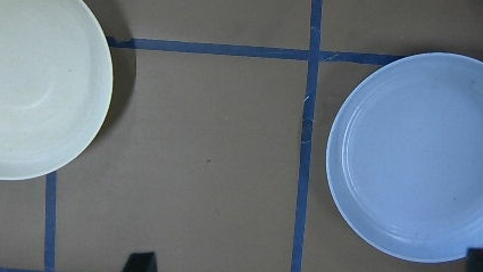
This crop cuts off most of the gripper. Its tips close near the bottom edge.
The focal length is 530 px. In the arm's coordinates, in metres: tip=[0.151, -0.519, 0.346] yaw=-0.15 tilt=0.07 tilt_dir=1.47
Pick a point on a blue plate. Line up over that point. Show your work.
Blue plate: pixel (434, 158)
Going straight down, the gripper lands at: (284, 117)
Gap right in the image ≈ 0.145 m
Gap up in the image ≈ -0.044 m
Image right, in the arm's axes = (cos(yaw), sin(yaw)) = (cos(-0.15), sin(-0.15)) = (0.989, -0.149)
Image up, in the arm's axes = (-sin(yaw), cos(yaw)) = (0.149, 0.989)
Move = gap right × image right + gap up × image up = 0.145 × (0.989, -0.149) + (-0.044) × (0.149, 0.989) = (0.137, -0.065) m
Goal = tip + move = (0.151, -0.519) + (0.137, -0.065) = (0.288, -0.584) m
Length of the move = √(0.137² + (-0.065)²) = 0.152 m
Already lined up (within 0.02 m)? 0.152 ≥ 0.02, so no
